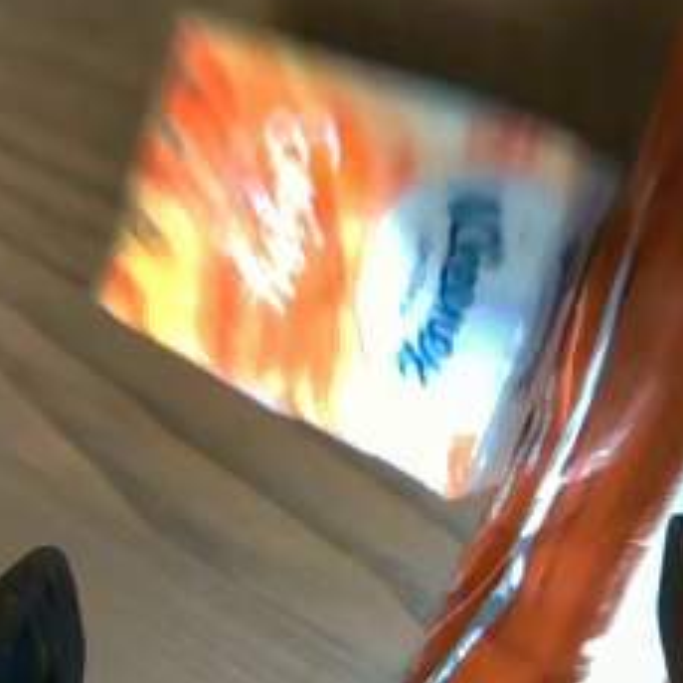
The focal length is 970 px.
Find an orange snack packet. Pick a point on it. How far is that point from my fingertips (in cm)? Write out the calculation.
Where the fingertips would meet: pixel (341, 619), depth ≈ 9.5 cm
Orange snack packet: pixel (362, 213), depth ≈ 14.8 cm
Forward = object depth - fingertip depth = 14.8 - 9.5 = 5.3 cm
Right of the fingertips ≈ 0.3 cm
Down from the fingertips ≈ -4.3 cm
Straight-line distance = √(forward² + right² + down²) = √(5.3² + 0.3² + (-4.3)²) = 6.8 cm
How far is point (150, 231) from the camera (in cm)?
17.0
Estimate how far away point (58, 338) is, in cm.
21.9
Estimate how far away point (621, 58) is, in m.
0.160
